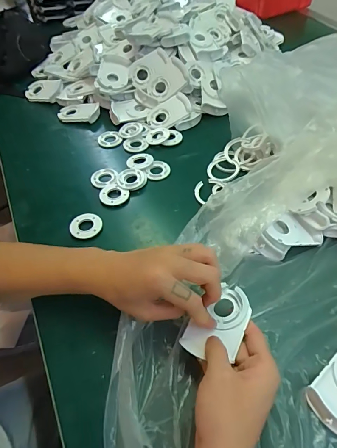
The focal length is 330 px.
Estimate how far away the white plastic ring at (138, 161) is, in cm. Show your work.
Edges: (127, 159), (153, 163)
Physical size ≈ 4.3 cm
Apparent size = √((153 - 127)² + (163 - 159)²) = 26 px
Depth = focal length × physical size / apparent size = 330 × 4.3 / 26 = 54.6 cm
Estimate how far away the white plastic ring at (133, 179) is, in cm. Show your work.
Edges: (116, 179), (147, 179)
Physical size ≈ 4.8 cm
Apparent size = 147 - 116 = 31 px
Depth = focal length × physical size / apparent size = 330 × 4.8 / 31 = 51.1 cm
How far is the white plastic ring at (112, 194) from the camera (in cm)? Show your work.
Edges: (98, 195), (129, 195)
Physical size ≈ 4.7 cm
Apparent size = 129 - 98 = 31 px
Depth = focal length × physical size / apparent size = 330 × 4.7 / 31 = 50.0 cm
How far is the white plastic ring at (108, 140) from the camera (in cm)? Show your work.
Edges: (97, 139), (122, 139)
Physical size ≈ 4.5 cm
Apparent size = 122 - 97 = 25 px
Depth = focal length × physical size / apparent size = 330 × 4.5 / 25 = 59.4 cm
